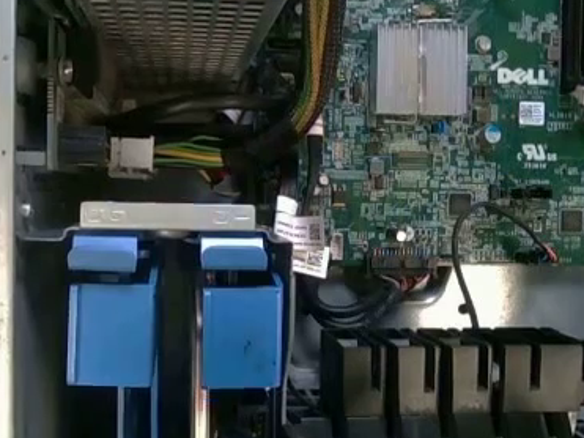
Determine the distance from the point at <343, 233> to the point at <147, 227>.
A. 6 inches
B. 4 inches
A.
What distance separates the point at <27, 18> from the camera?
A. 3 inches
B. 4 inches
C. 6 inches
C.
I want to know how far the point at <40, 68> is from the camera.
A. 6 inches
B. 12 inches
A.
